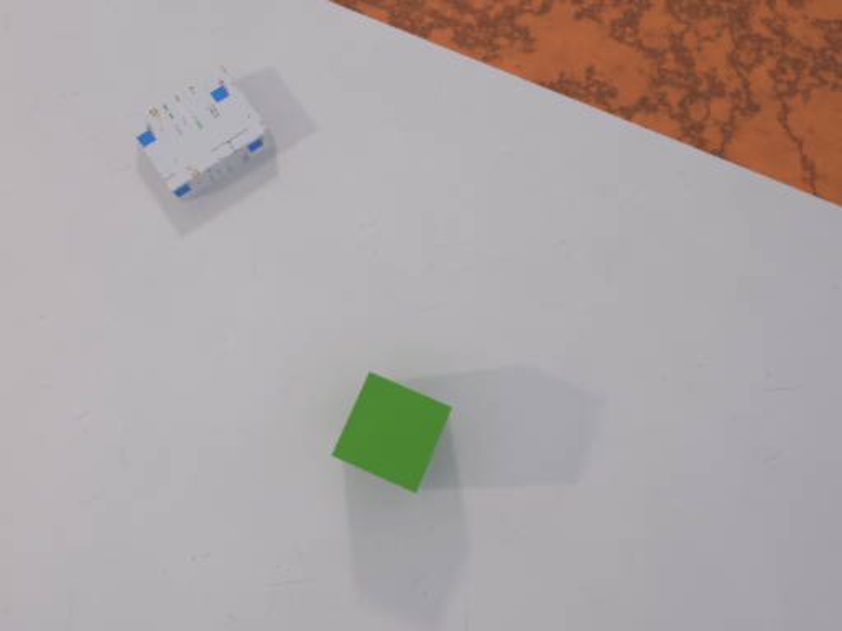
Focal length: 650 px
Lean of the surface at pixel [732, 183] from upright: 90 deg
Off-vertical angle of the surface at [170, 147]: 90 deg
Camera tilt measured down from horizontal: 77 deg
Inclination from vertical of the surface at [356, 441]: 90 deg
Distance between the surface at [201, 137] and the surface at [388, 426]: 10in
